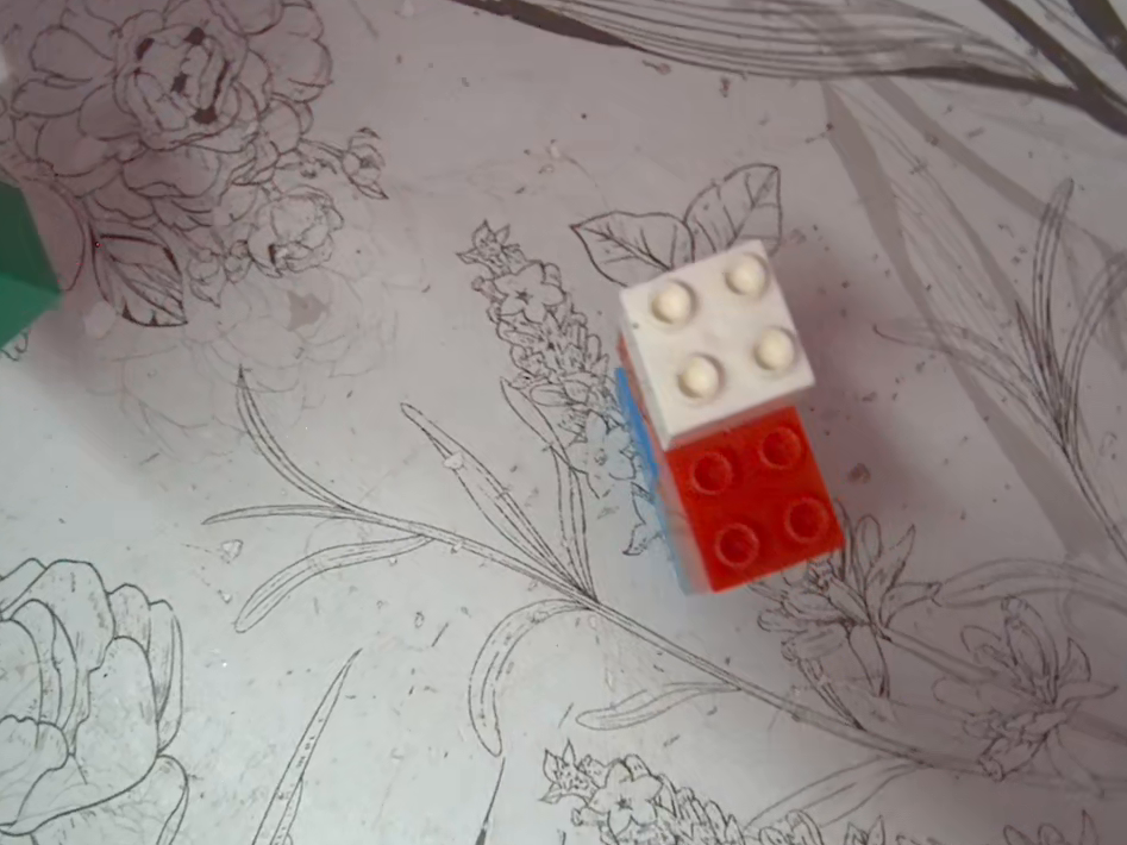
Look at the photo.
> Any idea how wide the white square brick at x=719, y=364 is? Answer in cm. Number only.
3.4
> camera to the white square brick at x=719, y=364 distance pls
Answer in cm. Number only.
16.7
